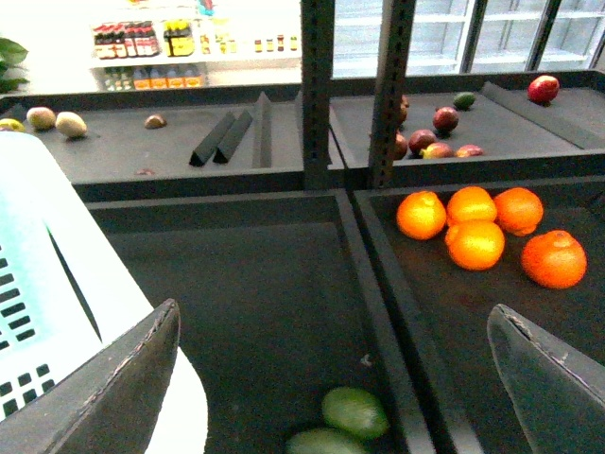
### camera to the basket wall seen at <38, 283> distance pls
0.324m.

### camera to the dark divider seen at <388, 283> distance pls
0.603m.

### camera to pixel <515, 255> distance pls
0.720m.

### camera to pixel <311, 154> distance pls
0.793m.

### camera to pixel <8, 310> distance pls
0.324m.

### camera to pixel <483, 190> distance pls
0.770m.

